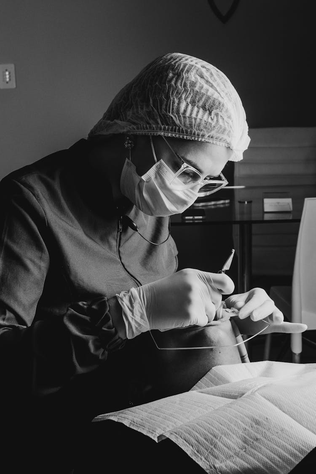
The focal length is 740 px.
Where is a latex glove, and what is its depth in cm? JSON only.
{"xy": [174, 301], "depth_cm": 118.7}
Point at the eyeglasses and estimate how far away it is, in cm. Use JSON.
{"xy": [191, 175], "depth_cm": 130.8}
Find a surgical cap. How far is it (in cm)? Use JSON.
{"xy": [179, 105], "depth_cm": 124.4}
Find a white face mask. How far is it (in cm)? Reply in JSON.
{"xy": [155, 189], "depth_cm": 129.9}
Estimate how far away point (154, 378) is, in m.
1.205
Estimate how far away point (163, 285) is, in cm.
119.8
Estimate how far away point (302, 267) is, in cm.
187.6
